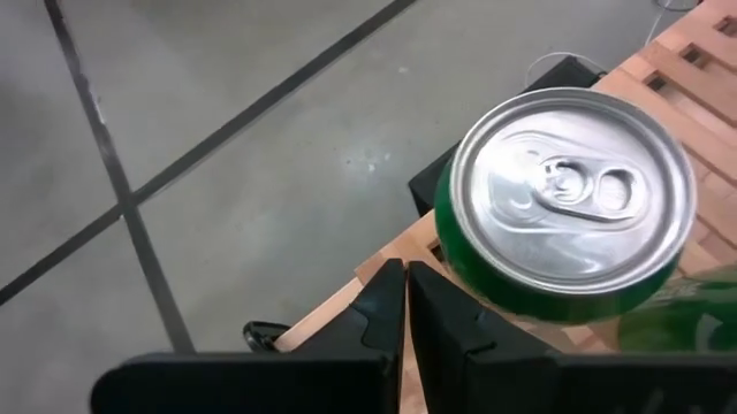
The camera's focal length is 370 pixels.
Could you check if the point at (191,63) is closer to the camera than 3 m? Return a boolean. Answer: True
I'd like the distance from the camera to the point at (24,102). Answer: The camera is 1.92 m from the point at (24,102).
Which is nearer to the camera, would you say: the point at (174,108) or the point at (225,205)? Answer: The point at (225,205) is nearer the lens.
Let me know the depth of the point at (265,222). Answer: I'd say 1.39 m.
